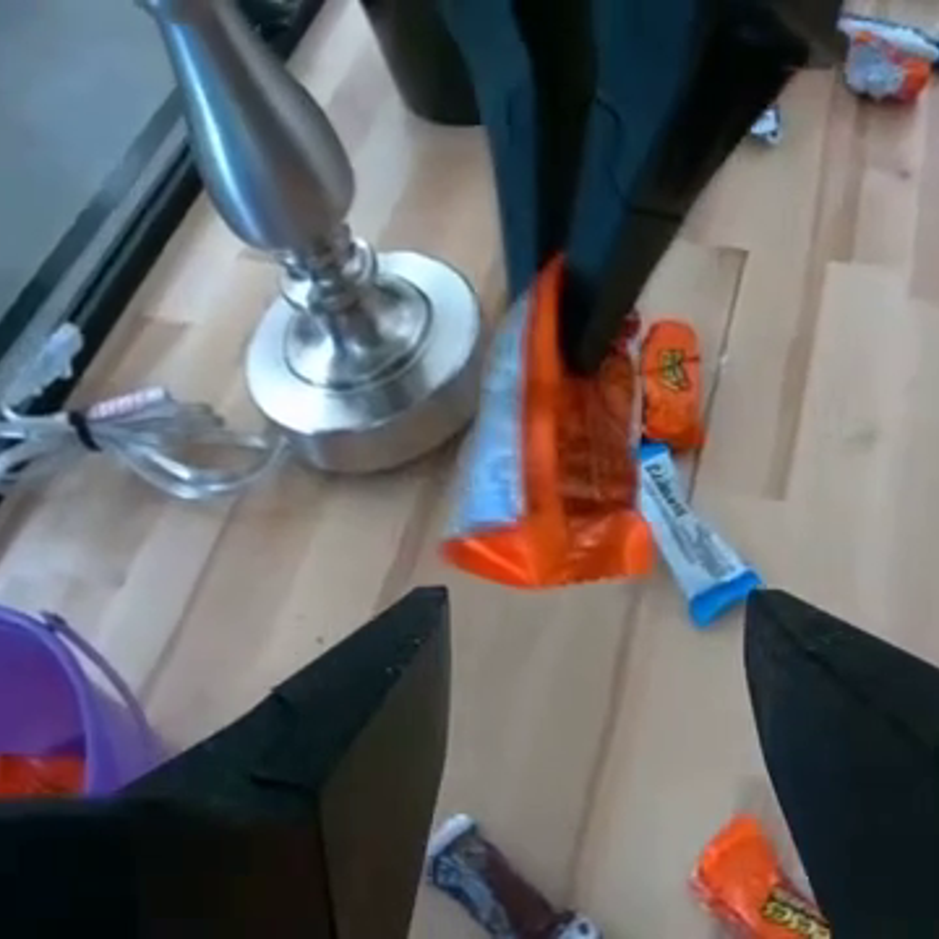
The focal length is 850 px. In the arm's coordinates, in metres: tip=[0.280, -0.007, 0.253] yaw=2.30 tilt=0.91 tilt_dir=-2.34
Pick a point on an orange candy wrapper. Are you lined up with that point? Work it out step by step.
Orange candy wrapper: pixel (549, 530)
Spot straight below the gripper: (621, 875)
Error right in the image ≈ -0.009 m
Error up in the image ≈ 0.026 m
Image right, in the arm's axes = (cos(yaw), sin(yaw)) = (cos(2.30), sin(2.30)) = (-0.666, 0.746)
Image up, in the arm's axes = (-sin(yaw), cos(yaw)) = (-0.746, -0.666)
Move = error right × image right + error up × image up = -0.009 × (-0.666, 0.746) + 0.026 × (-0.746, -0.666) = (-0.013, -0.024) m
New position = tip + move = (0.280, -0.007) + (-0.013, -0.024) = (0.267, -0.031) m
Length of the move = √((-0.013)² + (-0.024)²) = 0.027 m
Lined up (within 0.02 m)? 0.027 ≥ 0.02, so no
